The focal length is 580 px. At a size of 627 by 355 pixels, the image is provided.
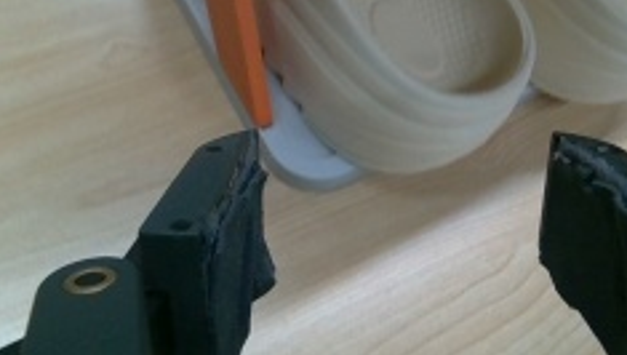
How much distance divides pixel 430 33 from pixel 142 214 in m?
0.134

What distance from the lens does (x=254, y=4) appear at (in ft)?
0.764

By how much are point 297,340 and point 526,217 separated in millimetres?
116

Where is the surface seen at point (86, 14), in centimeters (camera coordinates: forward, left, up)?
(25.7, 9.8, 7.1)

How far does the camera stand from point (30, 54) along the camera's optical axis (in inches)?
9.57

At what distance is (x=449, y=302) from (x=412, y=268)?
0.066ft

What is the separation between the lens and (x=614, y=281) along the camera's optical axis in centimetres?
8.0

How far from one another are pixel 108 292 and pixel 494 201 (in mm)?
212

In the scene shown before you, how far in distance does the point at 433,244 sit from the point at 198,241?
0.588ft

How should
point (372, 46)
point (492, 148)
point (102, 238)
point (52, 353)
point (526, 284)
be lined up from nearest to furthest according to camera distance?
point (52, 353) → point (372, 46) → point (102, 238) → point (526, 284) → point (492, 148)

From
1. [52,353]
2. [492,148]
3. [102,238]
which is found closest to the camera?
[52,353]

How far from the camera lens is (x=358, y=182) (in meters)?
0.245

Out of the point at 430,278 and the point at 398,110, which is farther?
the point at 430,278

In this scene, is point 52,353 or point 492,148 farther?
point 492,148

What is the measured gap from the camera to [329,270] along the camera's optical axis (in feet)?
0.741

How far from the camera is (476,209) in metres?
0.250

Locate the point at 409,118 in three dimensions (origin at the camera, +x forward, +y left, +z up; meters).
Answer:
(0.201, -0.034, 0.021)

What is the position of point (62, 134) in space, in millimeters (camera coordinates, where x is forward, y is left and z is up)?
(230, 97, 17)

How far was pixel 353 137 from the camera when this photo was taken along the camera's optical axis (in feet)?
0.717

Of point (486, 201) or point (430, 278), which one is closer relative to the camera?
point (430, 278)

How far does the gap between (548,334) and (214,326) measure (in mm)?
193

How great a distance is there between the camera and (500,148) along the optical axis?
267mm

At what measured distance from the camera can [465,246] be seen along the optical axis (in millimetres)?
241
